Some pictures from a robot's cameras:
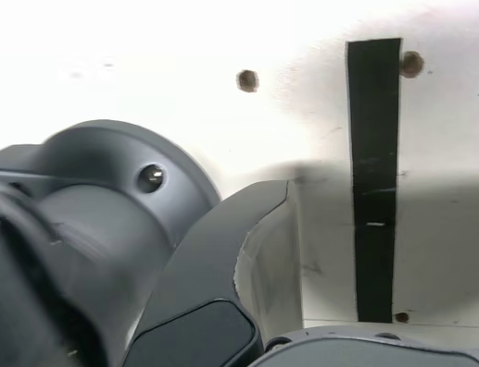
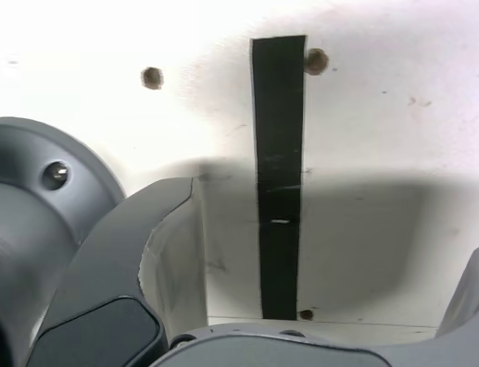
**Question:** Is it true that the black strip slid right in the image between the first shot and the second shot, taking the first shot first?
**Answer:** no

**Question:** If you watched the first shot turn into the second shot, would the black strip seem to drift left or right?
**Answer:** left

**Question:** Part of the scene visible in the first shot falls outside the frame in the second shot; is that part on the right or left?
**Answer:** left

